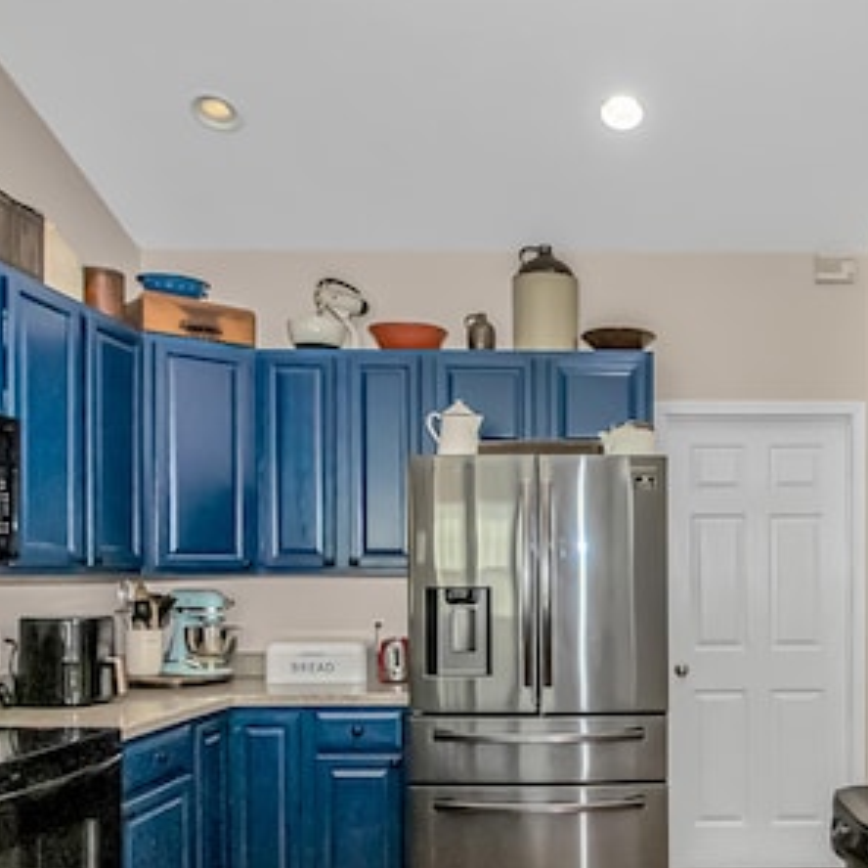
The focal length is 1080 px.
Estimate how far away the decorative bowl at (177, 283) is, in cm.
426.2
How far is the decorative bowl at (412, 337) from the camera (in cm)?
448.0
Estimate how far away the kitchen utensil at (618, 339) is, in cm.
448.8
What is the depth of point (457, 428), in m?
3.98
